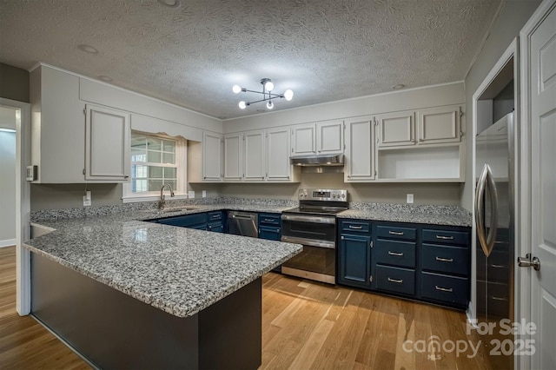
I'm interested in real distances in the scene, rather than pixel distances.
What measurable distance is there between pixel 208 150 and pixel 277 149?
1191mm

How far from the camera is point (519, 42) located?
1326mm

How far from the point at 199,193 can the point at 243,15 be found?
10.5ft

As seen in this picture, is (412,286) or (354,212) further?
(354,212)

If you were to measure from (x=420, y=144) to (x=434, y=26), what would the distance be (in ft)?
4.83

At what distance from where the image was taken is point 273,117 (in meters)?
3.94

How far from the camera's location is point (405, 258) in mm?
2643

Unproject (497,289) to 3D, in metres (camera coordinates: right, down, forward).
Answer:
(1.37, 0.65, 1.53)

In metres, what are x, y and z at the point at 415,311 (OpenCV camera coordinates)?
(1.37, 1.26, 2.44)

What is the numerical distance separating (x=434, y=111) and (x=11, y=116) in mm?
6292

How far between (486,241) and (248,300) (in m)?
1.65

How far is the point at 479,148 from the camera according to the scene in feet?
6.42

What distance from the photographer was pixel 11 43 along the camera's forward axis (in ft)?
6.48

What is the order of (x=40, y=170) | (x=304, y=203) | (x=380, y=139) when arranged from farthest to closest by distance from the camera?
(x=304, y=203), (x=380, y=139), (x=40, y=170)

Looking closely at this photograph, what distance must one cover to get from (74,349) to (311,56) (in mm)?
2869

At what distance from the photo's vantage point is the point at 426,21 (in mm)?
1704

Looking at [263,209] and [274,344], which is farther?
[263,209]

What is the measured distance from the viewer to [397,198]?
328 centimetres

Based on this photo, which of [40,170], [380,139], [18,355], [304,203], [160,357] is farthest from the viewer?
[304,203]

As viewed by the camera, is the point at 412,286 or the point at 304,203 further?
the point at 304,203

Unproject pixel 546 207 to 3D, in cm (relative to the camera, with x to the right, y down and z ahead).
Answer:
(119, 10, 108)

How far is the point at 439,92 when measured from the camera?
2842mm

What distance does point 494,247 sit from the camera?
1.56 metres
